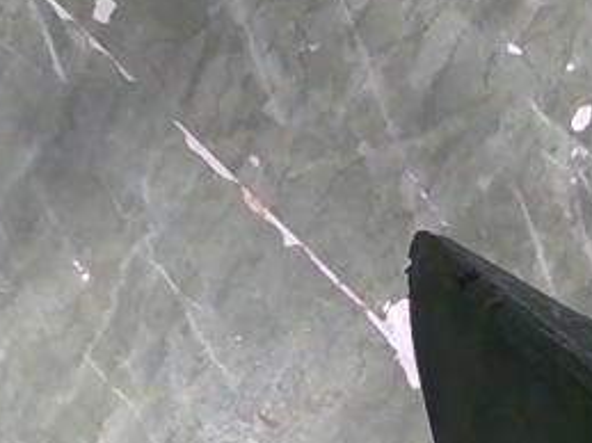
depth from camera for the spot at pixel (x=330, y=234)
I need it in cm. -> From the viewpoint of this photo, the spot at pixel (x=330, y=234) is 29.3 cm away.
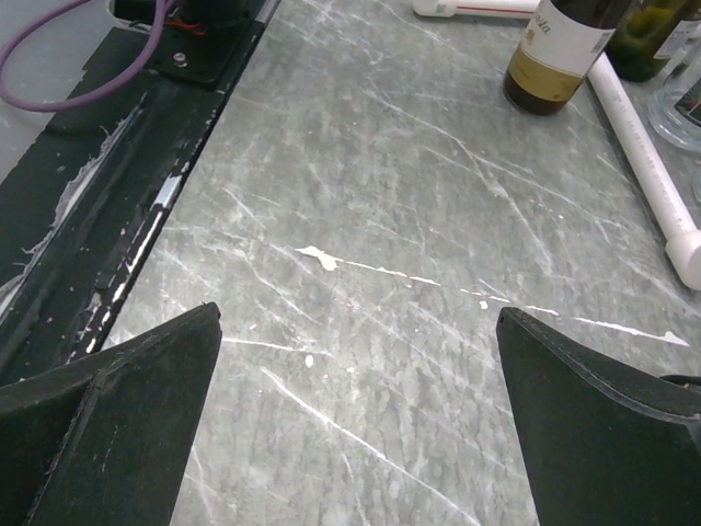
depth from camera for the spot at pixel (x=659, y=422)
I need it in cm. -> From the viewpoint of this photo, the spot at pixel (x=659, y=422) is 6.2 cm away.
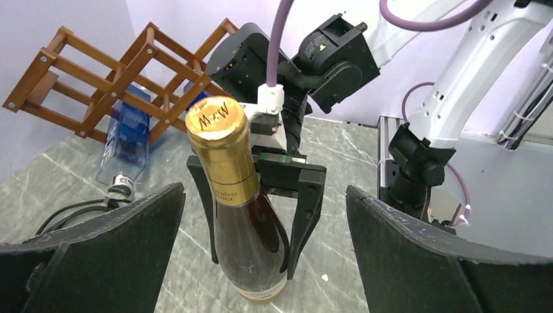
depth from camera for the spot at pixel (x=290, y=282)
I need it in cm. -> From the viewpoint of this photo, the spot at pixel (x=290, y=282) is 40.3 cm away.
